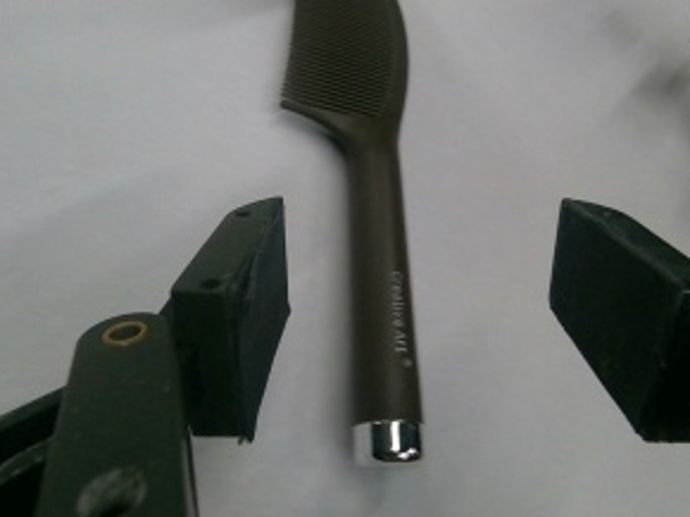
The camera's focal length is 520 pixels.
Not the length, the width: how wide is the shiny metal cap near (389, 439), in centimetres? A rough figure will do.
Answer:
1
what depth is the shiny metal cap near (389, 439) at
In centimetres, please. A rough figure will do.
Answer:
13
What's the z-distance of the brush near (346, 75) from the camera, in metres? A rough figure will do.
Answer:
0.20
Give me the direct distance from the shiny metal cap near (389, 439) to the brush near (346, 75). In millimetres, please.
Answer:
131
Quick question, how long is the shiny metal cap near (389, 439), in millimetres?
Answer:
17
